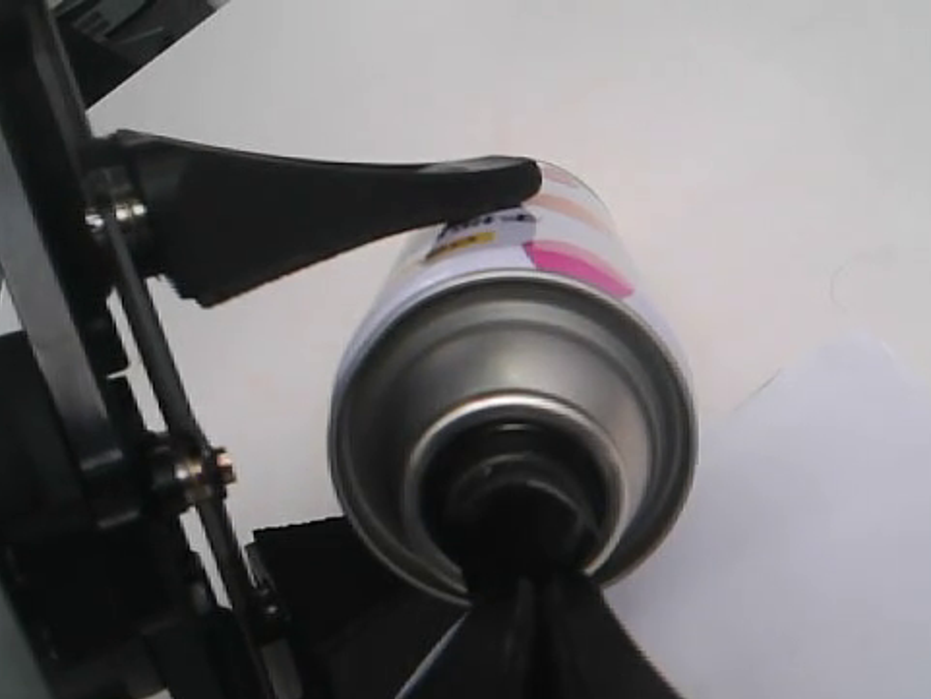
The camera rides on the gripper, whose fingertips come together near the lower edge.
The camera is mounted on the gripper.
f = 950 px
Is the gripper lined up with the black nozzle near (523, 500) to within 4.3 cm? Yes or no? yes
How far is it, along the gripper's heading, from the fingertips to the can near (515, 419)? 2.7 cm
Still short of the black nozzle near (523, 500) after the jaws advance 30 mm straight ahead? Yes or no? no
